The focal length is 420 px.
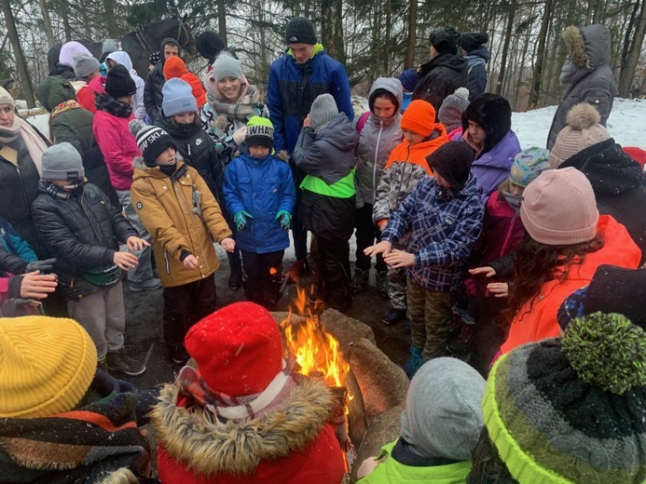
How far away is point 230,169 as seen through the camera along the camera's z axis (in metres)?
4.35

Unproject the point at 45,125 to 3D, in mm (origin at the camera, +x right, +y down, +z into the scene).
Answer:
(-7870, -3314, 11859)

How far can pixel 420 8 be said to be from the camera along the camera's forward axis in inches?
571

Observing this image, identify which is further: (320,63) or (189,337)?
(320,63)

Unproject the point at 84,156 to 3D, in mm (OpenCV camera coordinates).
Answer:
(-2804, -1002, 4918)

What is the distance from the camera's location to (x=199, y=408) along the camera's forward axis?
1.64 meters

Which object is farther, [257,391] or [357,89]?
[357,89]

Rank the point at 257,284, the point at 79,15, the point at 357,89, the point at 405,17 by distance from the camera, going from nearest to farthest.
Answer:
the point at 257,284, the point at 405,17, the point at 79,15, the point at 357,89

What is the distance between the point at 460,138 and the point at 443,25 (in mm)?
12602

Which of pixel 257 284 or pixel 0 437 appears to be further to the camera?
pixel 257 284

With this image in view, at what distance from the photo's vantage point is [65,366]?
1577 mm

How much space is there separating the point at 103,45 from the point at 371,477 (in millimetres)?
10269

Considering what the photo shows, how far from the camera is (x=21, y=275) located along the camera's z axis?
294 centimetres

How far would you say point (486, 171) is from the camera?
3699 mm

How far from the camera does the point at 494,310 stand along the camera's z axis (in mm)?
3426

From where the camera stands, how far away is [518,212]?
3.14 metres

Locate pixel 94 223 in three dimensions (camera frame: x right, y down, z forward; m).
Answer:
(-1.95, -0.15, 3.57)

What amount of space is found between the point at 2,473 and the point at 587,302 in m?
1.97

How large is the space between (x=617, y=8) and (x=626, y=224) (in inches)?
749

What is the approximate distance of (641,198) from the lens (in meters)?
3.04

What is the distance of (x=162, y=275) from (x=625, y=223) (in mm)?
3832

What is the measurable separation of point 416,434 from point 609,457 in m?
0.78

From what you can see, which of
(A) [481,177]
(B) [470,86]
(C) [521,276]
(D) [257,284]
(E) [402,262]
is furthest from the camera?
(B) [470,86]
